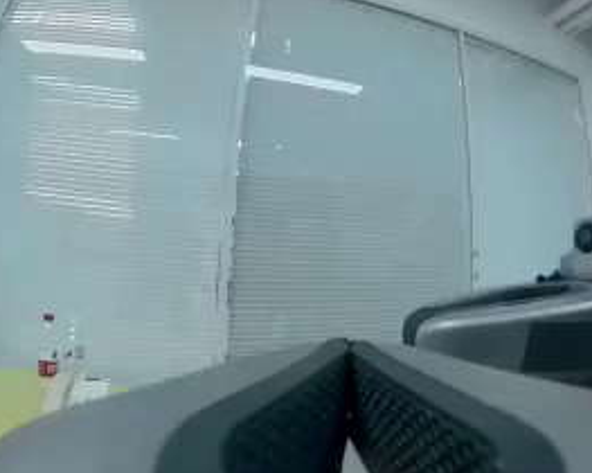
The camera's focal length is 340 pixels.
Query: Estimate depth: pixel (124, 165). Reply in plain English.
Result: Its depth is about 117 centimeters.
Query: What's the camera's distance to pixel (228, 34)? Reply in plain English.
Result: The depth is 123 centimeters.
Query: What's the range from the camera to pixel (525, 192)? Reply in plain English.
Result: Close to 150 centimeters.
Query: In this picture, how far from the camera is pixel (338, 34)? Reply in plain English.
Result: Around 132 centimeters.
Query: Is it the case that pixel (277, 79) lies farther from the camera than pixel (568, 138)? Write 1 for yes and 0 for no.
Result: 0
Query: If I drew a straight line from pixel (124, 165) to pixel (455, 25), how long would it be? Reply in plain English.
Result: approx 171 centimeters
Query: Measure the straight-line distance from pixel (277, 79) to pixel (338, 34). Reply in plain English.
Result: They're about 37 centimeters apart.
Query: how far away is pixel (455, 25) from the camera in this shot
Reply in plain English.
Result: 143 centimeters or so.
